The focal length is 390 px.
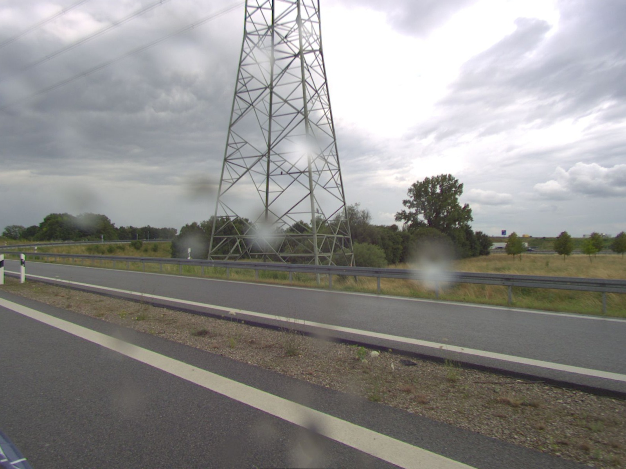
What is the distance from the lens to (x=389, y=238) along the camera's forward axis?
79.9 m

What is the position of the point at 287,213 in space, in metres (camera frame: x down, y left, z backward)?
(-1.54, 1.97, -30.06)

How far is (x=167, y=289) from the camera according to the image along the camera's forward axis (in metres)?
12.9

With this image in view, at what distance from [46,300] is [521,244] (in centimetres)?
8095

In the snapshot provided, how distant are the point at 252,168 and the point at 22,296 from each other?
22318mm

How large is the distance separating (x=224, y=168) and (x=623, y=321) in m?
29.3

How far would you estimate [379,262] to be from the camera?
52.5m

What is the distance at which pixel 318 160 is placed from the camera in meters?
38.1

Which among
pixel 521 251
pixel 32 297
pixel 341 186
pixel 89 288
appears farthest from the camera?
pixel 521 251

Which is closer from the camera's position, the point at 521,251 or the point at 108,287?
the point at 108,287

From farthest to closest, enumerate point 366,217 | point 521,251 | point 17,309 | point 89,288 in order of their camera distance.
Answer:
point 521,251 → point 366,217 → point 89,288 → point 17,309

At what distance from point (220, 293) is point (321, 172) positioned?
71.3ft

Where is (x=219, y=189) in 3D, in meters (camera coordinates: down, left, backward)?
(-3.72, 7.93, -32.72)

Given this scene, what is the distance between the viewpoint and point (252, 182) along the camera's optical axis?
37.7m

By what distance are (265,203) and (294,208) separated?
1128 centimetres

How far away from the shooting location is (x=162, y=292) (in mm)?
11623

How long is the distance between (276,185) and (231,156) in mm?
7932

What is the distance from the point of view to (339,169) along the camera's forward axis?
37.4m

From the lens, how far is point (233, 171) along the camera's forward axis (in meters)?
32.5

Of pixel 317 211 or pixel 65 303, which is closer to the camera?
pixel 65 303

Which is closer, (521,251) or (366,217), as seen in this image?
(366,217)

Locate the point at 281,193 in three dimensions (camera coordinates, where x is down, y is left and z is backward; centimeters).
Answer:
(-409, 320, -3970)

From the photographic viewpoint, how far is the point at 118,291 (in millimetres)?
11808
